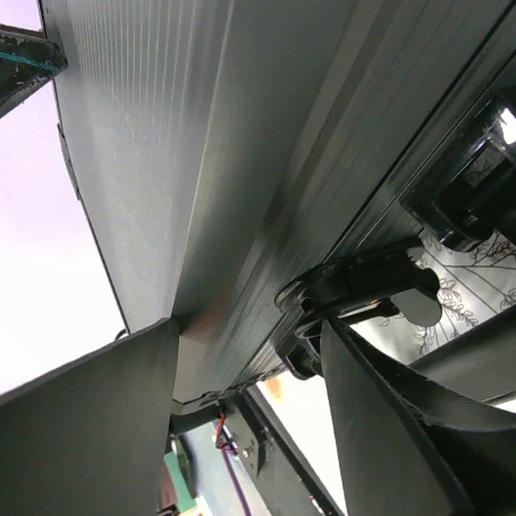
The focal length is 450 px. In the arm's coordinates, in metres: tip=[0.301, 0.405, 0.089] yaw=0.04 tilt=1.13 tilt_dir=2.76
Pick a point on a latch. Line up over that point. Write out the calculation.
Latch: at (370, 282)
Spot straight below the gripper: (250, 325)
Gap right in the image ≈ 0.022 m
Gap up in the image ≈ 0.019 m
Image right, in the arm's axes = (cos(yaw), sin(yaw)) = (cos(0.04), sin(0.04)) = (0.999, 0.040)
Image up, in the arm's axes = (-sin(yaw), cos(yaw)) = (-0.040, 0.999)
Move = gap right × image right + gap up × image up = 0.022 × (0.999, 0.040) + 0.019 × (-0.040, 0.999) = (0.021, 0.020) m
Target = tip + move = (0.301, 0.405) + (0.021, 0.020) = (0.322, 0.425) m
Distance to move = √(0.021² + 0.020²) = 0.029 m
Lined up already (within 0.02 m)? 0.029 ≥ 0.02, so no
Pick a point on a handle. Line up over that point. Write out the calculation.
Handle: at (512, 159)
Spot straight below the gripper: (250, 325)
Gap right in the image ≈ 0.057 m
Gap up in the image ≈ 0.066 m
Image right, in the arm's axes = (cos(yaw), sin(yaw)) = (cos(0.04), sin(0.04)) = (0.999, 0.040)
Image up, in the arm's axes = (-sin(yaw), cos(yaw)) = (-0.040, 0.999)
Move = gap right × image right + gap up × image up = 0.057 × (0.999, 0.040) + 0.066 × (-0.040, 0.999) = (0.054, 0.068) m
Target = tip + move = (0.301, 0.405) + (0.054, 0.068) = (0.355, 0.473) m
Distance to move = √(0.054² + 0.068²) = 0.087 m
Lined up already (within 0.02 m)? 0.087 ≥ 0.02, so no
